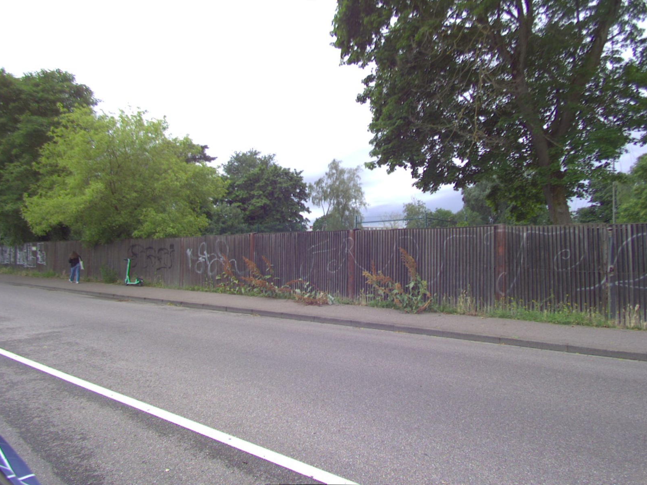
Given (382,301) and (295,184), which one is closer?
(382,301)

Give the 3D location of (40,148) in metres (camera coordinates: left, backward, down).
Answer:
(16.83, -23.52, -5.42)

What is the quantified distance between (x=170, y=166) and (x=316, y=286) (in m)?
9.76

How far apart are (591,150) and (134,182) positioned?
17364 mm

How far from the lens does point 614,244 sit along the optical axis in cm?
818

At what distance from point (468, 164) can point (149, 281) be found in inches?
574

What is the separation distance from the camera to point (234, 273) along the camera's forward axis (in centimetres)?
1434

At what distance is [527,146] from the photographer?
1663 cm

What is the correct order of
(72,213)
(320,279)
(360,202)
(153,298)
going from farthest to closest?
(360,202) > (72,213) > (153,298) > (320,279)

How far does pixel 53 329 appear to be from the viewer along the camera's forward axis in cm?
798

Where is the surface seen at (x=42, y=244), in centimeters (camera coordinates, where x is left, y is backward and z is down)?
(1694, -2390, 13)

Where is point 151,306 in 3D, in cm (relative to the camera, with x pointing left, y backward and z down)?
(518, -1199, 189)

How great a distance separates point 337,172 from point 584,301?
239 ft

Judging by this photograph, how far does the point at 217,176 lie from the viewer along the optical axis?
22.4m

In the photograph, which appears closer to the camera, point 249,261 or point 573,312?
point 573,312

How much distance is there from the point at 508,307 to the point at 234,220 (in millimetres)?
50859

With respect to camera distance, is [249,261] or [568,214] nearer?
[249,261]

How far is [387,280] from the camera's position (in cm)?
995

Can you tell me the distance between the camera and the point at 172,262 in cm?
1658

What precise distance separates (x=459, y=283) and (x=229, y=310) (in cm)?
600

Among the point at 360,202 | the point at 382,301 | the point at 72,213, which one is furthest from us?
the point at 360,202

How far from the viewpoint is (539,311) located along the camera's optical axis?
8.83m

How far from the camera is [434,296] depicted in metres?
9.98
